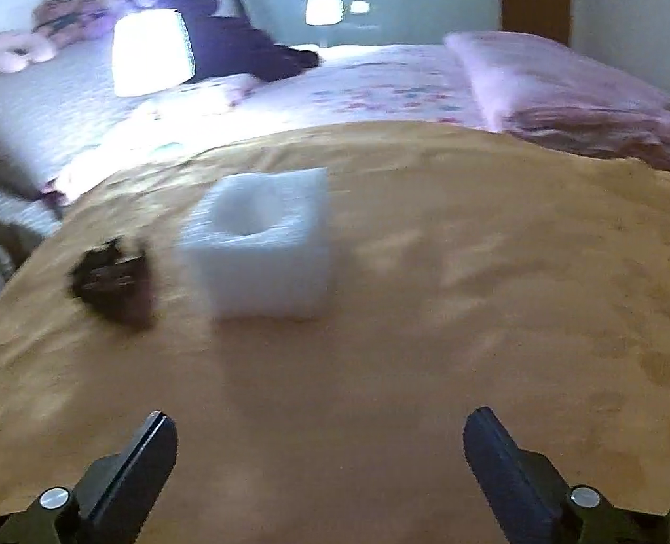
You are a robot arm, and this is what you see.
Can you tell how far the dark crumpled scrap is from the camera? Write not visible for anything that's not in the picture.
18 cm
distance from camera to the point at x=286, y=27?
312 cm
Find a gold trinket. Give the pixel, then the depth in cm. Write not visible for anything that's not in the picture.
not visible
